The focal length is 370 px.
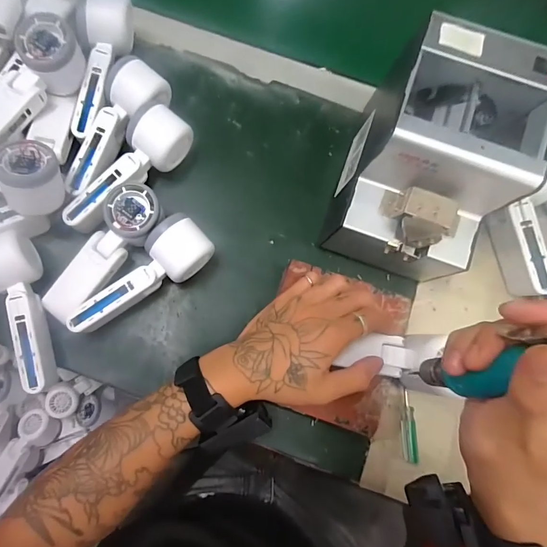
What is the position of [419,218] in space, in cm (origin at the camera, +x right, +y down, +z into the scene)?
(12.3, -4.7, 35.4)

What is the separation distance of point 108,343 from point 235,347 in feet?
0.482

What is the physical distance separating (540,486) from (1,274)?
17.93 inches

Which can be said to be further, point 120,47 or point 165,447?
point 120,47

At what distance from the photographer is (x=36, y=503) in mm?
269

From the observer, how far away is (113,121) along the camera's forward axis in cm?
38.6

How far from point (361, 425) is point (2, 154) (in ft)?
1.411

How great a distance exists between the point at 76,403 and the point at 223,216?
1.450 ft

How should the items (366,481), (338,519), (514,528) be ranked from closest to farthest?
(514,528) → (366,481) → (338,519)

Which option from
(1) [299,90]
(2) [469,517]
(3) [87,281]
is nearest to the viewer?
(2) [469,517]

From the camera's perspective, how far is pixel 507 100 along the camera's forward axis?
368 mm

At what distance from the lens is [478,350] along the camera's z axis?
254 mm

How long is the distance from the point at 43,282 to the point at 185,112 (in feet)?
0.857

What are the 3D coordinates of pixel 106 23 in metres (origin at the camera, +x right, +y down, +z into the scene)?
(-0.183, -0.269, 0.390)

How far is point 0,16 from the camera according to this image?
0.351m

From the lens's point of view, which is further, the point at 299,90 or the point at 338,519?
the point at 338,519

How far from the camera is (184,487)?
46.9cm

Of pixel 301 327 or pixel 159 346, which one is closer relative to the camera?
pixel 301 327

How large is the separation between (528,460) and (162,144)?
0.388 meters

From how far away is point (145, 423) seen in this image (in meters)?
0.303

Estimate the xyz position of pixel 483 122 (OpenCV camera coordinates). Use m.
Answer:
(0.191, -0.140, 0.392)

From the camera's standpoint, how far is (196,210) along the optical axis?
1.385 ft

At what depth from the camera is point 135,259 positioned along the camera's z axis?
1.348 feet
